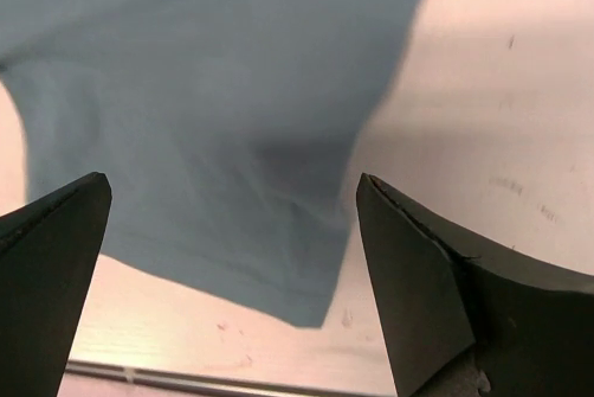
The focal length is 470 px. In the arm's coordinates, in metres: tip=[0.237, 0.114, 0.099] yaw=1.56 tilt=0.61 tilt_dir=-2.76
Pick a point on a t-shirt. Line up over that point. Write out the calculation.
T-shirt: pixel (189, 11)
Where the gripper would land: (284, 113)
Gap right in the picture ~ -0.047 m
Gap up in the picture ~ 0.047 m
Picture right, in the arm's axes = (cos(yaw), sin(yaw)) = (cos(1.56), sin(1.56)) = (0.011, 1.000)
Picture up, in the arm's axes = (-sin(yaw), cos(yaw)) = (-1.000, 0.011)
Move = gap right * picture right + gap up * picture up = -0.047 * (0.011, 1.000) + 0.047 * (-1.000, 0.011) = (-0.048, -0.046) m
Target = tip + move = (0.237, 0.114) + (-0.048, -0.046) = (0.189, 0.068) m
Distance to move = sqrt((-0.048)**2 + (-0.046)**2) = 0.066 m
Lined up before the move (within 0.02 m)? 0.066 >= 0.02, so no
